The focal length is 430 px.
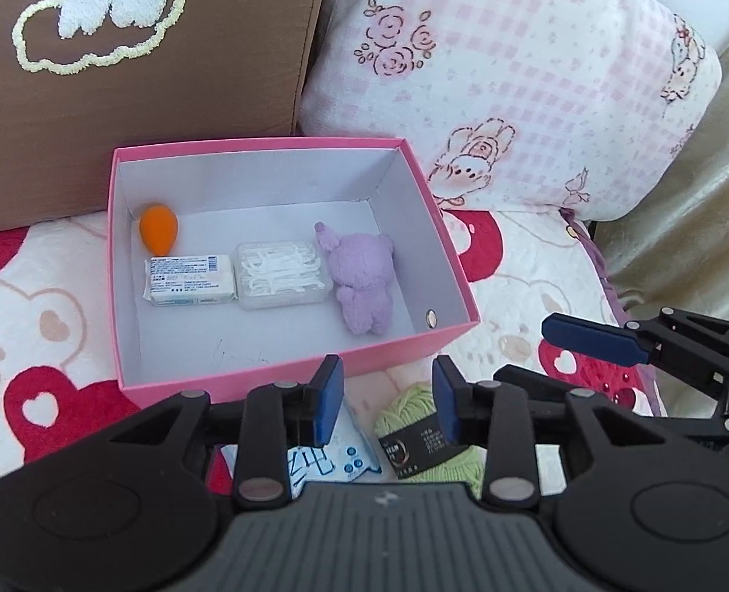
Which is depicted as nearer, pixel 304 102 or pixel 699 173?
pixel 304 102

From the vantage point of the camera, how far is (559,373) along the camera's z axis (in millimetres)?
487

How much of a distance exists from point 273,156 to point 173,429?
344mm

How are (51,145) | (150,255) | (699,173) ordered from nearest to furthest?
(51,145)
(150,255)
(699,173)

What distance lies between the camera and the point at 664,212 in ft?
2.384

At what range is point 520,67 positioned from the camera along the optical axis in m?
0.387

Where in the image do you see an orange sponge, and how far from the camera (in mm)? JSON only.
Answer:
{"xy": [158, 229], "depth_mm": 371}

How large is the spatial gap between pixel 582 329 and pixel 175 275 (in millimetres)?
335

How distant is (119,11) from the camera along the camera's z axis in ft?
0.751

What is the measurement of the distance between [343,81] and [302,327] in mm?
245

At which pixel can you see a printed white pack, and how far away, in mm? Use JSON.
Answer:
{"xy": [189, 280], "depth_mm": 372}

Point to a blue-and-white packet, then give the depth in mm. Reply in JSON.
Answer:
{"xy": [331, 460], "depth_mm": 355}

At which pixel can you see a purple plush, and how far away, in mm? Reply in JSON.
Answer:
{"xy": [363, 282], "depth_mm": 413}

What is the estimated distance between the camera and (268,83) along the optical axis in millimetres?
336

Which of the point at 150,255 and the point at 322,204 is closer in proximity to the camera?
the point at 150,255

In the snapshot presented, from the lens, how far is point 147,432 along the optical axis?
83 millimetres

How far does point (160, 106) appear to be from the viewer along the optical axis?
302 mm

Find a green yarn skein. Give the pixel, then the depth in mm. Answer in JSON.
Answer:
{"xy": [429, 442], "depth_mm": 340}

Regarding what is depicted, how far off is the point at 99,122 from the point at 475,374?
1.457 feet

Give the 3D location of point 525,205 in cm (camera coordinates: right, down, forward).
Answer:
(23.5, -13.1, 58.4)

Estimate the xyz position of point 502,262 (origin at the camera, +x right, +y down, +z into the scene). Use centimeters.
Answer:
(18.0, -4.3, 53.7)

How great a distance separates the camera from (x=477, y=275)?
51.3 centimetres

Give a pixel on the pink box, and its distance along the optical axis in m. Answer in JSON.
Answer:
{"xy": [288, 365], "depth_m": 0.288}
